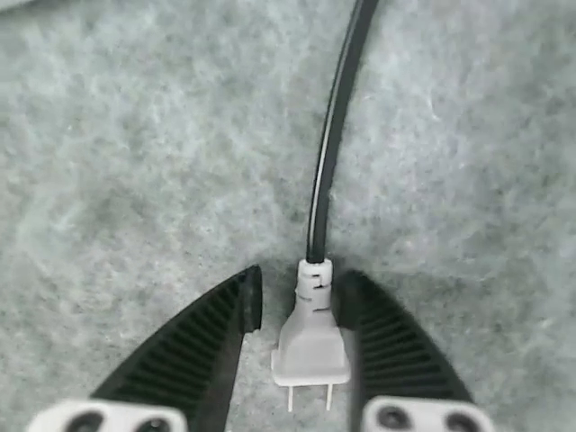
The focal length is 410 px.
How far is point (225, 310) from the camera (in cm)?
10.4
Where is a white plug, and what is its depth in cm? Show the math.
Location: (309, 357)
Endpoints: (299, 263), (312, 385)
Apparent size = sqrt((312 - 299)^2 + (385 - 263)^2) = 123 px
Physical size ≈ 3.6 cm
Depth = focal length * physical size / apparent size = 410 * 3.6 / 123 = 12.0 cm
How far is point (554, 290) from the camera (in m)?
0.136
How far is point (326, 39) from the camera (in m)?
0.103
